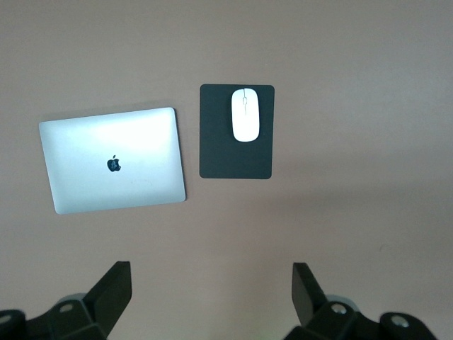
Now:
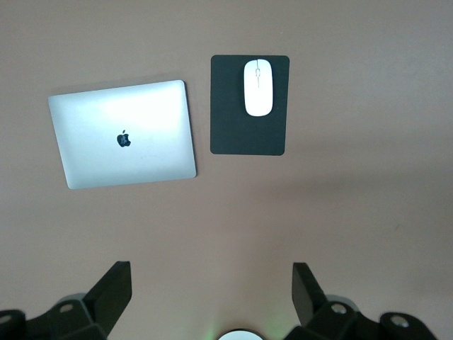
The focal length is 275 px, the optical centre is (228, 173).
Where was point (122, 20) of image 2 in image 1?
[114, 50]
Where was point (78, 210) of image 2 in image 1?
[65, 235]
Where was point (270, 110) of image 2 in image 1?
[256, 136]
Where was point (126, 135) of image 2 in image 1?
[116, 160]
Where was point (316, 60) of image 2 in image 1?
[299, 89]
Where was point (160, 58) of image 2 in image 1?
[151, 86]
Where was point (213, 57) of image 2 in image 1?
[202, 85]
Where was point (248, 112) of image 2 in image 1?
[236, 138]
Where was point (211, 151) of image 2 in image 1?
[201, 176]
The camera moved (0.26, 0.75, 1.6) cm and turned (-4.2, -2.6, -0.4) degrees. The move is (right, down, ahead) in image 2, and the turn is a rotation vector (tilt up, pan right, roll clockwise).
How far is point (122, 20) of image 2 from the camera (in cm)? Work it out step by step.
In image 1: (114, 50)
Lens distortion: small
Corrected for the turn = (114, 50) rotated by (4.2, 2.6, 0.4) degrees = (125, 27)
Shift in y = 27 - 20 = 7 px, too small to triangulate
Depth by eye ≈ 56.5 cm
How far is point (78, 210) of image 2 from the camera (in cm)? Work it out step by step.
In image 1: (65, 235)
Lens distortion: small
Corrected for the turn = (65, 235) rotated by (4.2, 2.6, 0.4) degrees = (83, 212)
Shift in x = 83 - 78 = 5 px, too small to triangulate
Depth by eye ≈ 65.3 cm
